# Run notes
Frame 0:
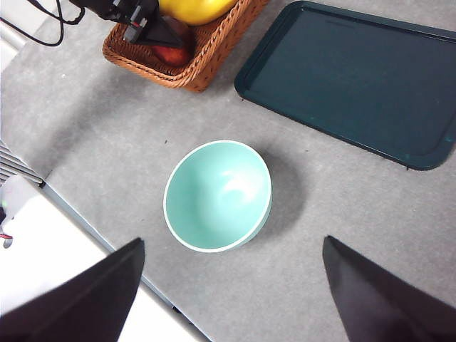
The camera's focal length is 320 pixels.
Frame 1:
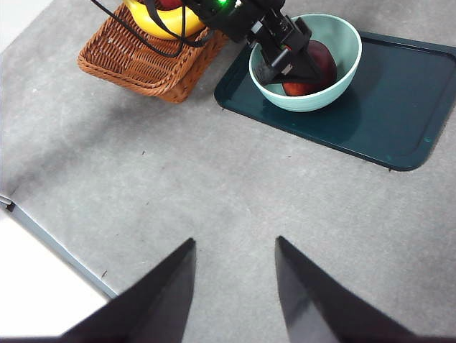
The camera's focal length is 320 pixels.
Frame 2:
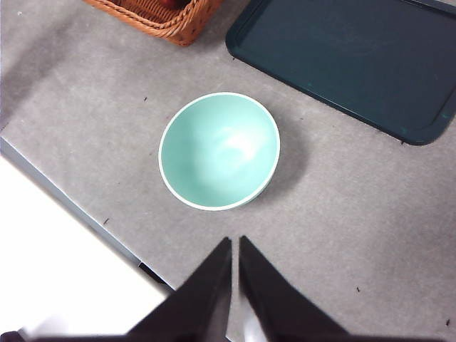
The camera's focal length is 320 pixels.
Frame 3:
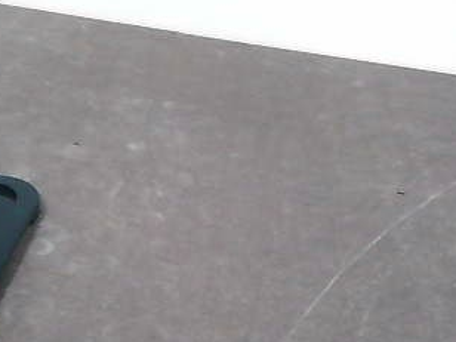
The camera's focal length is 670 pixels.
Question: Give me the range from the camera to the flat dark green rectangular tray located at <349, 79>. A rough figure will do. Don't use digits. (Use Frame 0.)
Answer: Fifteen inches

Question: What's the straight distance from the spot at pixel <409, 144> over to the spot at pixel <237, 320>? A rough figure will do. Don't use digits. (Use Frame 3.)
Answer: Eleven inches

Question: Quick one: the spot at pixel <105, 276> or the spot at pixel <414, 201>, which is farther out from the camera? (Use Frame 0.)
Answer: The spot at pixel <414, 201>

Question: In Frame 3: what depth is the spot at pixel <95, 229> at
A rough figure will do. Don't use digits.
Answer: Fourteen inches

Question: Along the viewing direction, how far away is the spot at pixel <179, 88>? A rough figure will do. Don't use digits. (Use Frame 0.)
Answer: Nineteen inches

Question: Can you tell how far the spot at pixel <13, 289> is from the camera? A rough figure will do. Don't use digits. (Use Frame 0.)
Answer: Eighteen inches

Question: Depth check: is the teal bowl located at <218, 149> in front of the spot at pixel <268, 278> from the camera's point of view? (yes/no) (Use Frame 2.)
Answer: No

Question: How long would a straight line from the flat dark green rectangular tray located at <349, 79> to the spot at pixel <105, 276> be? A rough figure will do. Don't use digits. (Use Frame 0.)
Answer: Fourteen inches

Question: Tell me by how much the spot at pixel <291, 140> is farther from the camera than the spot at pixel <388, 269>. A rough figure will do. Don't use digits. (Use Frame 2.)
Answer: Two inches

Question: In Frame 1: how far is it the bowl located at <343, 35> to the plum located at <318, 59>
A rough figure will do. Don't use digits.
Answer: Two inches

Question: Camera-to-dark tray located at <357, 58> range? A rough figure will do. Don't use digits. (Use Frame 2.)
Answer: Fourteen inches

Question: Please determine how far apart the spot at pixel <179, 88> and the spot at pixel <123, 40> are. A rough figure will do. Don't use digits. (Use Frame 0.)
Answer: Five inches

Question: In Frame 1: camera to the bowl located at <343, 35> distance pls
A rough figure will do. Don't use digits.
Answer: Fourteen inches

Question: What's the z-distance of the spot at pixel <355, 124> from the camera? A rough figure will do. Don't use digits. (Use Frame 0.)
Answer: Fourteen inches

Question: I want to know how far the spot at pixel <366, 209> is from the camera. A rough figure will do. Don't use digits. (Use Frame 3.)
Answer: Seventeen inches

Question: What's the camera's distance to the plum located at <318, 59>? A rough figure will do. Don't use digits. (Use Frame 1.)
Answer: Thirteen inches

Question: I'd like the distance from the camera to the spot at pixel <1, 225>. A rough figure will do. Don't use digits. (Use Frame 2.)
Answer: Sixteen inches

